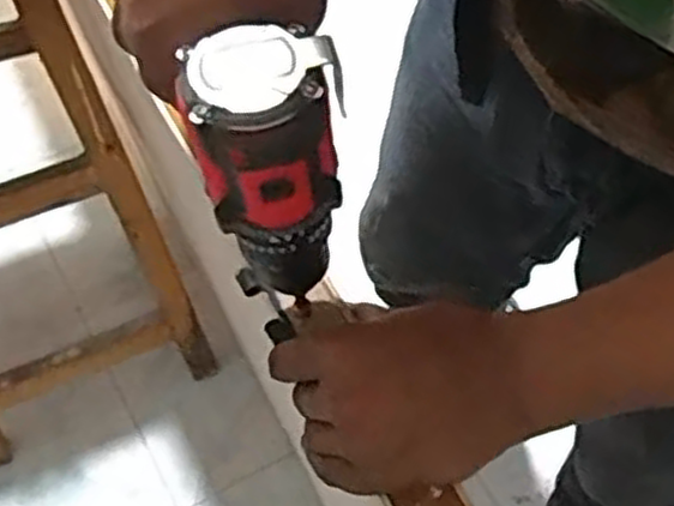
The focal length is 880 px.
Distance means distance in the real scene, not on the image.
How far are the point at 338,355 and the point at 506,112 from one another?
0.745ft

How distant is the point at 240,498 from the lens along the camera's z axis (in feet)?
4.243

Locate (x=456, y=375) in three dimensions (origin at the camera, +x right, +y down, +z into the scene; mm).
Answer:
(57, 58, 407)

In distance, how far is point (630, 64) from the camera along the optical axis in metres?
0.438

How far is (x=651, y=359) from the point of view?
358 millimetres

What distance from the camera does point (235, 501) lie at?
128.9 centimetres

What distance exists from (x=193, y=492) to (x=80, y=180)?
492mm

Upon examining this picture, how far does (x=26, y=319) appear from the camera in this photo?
5.286ft

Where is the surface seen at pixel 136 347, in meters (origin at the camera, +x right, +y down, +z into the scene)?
(-0.292, 0.141, 1.332)

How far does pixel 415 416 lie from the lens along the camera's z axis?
0.406 m

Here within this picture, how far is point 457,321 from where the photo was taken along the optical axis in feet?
1.371

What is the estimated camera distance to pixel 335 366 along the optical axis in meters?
0.422

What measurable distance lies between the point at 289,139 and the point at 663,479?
0.502 metres

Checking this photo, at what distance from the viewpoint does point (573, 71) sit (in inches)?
18.26

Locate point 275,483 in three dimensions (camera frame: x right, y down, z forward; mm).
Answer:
(-88, 344, 1308)
